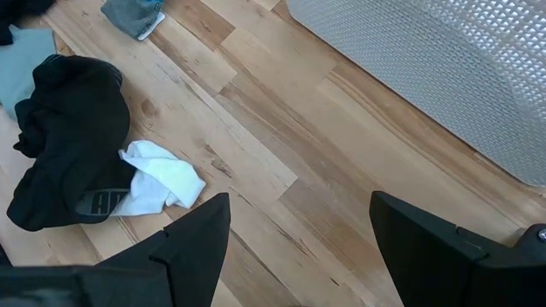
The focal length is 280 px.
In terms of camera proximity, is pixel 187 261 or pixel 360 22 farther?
pixel 360 22

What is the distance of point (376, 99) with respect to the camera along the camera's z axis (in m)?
0.305

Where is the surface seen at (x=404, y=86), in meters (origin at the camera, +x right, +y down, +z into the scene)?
(0.131, -0.067, 0.274)

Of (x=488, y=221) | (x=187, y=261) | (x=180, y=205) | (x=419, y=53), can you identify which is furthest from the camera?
(x=180, y=205)

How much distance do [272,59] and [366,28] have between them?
13.1cm

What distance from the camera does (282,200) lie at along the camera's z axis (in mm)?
298

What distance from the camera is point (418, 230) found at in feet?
0.243

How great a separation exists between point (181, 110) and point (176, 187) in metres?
0.102

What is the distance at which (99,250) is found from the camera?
1.071ft

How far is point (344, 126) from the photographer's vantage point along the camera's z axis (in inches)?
11.99

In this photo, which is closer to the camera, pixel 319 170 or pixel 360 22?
pixel 360 22

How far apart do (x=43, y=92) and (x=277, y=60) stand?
12.17 inches

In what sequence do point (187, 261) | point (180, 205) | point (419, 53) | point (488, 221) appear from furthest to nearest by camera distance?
point (180, 205) → point (488, 221) → point (419, 53) → point (187, 261)

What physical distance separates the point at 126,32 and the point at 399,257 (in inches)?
17.45

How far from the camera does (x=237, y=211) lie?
30.5 centimetres

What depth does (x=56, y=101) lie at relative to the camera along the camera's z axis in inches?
13.72

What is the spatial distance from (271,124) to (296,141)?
0.117ft

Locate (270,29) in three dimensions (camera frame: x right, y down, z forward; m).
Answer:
(-0.003, -0.157, 0.355)

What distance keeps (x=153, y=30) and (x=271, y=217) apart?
1.016 ft

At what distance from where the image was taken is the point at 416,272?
7.6 centimetres

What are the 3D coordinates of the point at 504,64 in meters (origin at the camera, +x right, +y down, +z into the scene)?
(0.138, -0.053, 0.163)

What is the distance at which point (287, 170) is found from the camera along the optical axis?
1.001 ft

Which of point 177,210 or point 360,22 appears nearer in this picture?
point 360,22
